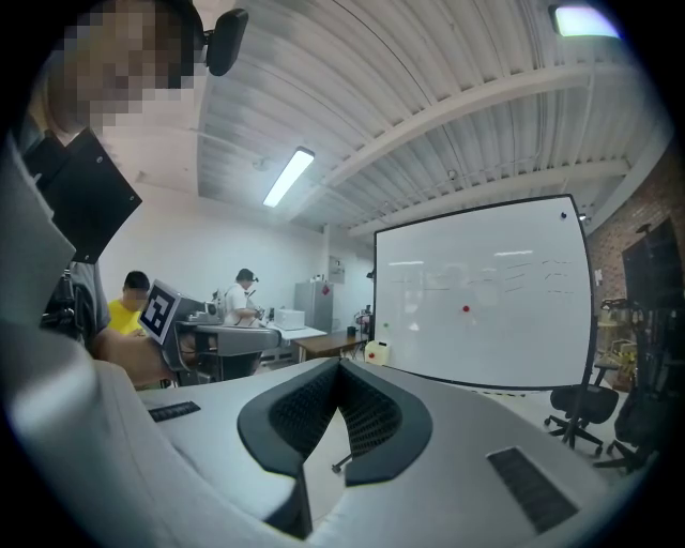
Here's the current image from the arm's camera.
Query: distance camera the spot at <241, 242>
I need it in mm.
Result: 2937 mm
Query: What's the z-distance of the spot at <380, 321> from the camera? I need it in mm.
Result: 1103 mm
Query: is the spot at <482, 212> closer than 400 mm to the camera
Result: no
Query: Not the pixel distance, the real one: how far is the spot at <468, 237> from the spot at <401, 132>? I need it in mm.
Result: 1478 mm
Query: I'd like the distance from the camera to the spot at <468, 237>. I need it in mm.
Result: 801 mm
Query: Tell me the distance from the viewpoint to the spot at <333, 178>. I need it in mm.
Result: 2296 mm
